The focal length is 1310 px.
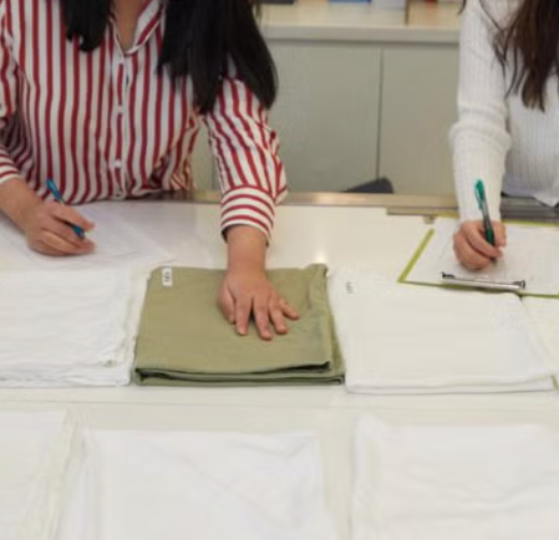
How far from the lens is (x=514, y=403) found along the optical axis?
1.35m

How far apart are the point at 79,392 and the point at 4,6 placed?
0.60m

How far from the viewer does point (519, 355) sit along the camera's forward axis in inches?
55.6

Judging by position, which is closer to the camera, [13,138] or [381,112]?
[13,138]

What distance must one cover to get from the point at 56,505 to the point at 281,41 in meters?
1.99

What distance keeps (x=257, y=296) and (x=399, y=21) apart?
170 centimetres

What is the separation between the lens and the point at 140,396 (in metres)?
1.35

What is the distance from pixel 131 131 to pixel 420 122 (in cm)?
137

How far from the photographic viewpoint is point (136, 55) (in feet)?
5.72

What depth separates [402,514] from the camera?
1146 mm

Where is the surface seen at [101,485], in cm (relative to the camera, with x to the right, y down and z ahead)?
(-16, 19, 117)

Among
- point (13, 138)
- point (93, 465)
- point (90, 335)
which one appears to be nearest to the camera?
point (93, 465)

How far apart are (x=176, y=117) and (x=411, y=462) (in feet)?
2.44

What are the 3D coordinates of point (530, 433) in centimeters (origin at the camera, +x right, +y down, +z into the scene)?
(24, 16, 126)

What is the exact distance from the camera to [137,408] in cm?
132

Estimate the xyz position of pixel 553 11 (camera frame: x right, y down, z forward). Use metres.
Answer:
(0.38, -0.36, 1.82)

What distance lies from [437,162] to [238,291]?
167cm

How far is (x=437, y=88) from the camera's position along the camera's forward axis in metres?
3.04

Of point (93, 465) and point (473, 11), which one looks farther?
point (473, 11)

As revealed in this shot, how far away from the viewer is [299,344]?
4.69 ft

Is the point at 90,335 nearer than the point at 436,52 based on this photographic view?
Yes

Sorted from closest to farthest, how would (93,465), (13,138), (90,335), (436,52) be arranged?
(93,465), (90,335), (13,138), (436,52)

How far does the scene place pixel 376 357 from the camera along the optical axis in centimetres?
141
